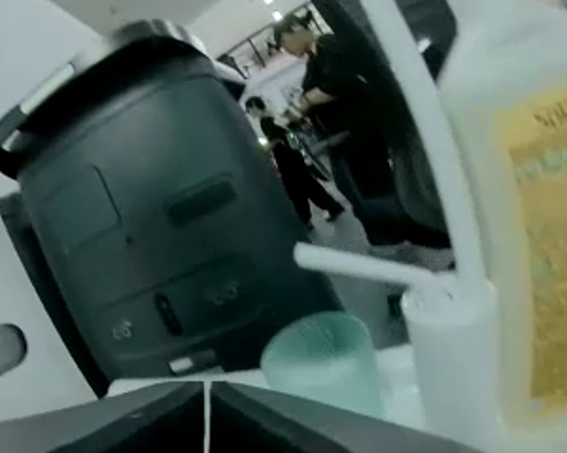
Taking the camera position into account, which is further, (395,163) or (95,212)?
(395,163)

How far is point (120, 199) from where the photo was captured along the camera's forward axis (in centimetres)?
44.6

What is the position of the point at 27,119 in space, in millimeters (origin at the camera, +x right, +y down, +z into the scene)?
(-443, -203, 363)

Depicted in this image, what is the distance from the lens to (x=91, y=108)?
0.416 metres

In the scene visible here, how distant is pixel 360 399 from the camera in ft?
0.549

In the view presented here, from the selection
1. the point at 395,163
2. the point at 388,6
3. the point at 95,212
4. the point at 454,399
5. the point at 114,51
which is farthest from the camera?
the point at 395,163

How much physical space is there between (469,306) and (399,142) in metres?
0.564

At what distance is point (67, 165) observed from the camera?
0.432m

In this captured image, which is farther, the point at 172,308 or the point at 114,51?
the point at 172,308

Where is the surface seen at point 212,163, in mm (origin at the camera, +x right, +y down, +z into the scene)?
(-116, -108, 465)

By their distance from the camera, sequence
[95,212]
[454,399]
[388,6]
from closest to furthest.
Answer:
1. [388,6]
2. [454,399]
3. [95,212]

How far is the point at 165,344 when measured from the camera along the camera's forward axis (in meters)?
0.484

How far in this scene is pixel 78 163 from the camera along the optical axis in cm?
43.2

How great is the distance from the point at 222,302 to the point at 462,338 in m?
0.397

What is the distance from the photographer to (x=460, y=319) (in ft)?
0.484

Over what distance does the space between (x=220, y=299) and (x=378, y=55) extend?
0.565 metres

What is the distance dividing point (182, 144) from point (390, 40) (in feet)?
1.308

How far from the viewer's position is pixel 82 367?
1.607 ft

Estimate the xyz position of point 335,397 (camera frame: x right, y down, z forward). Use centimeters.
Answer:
(3.6, 10.4, 16.3)

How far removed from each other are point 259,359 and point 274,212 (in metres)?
0.270

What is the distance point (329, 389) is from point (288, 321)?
34.8 cm

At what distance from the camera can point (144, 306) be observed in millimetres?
474
